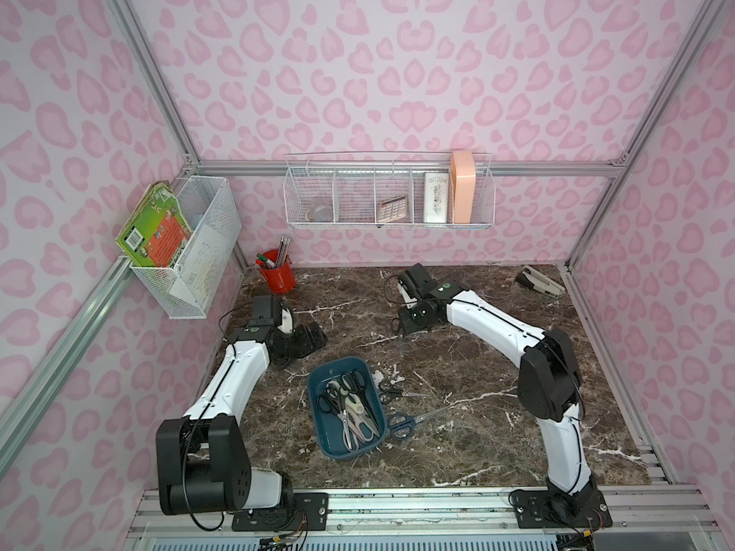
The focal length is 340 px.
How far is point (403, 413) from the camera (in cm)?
89.0
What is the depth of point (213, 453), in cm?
42.5
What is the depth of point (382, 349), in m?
1.016
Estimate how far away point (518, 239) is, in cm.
120.0
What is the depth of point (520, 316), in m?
1.094
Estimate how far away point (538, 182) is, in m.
1.031
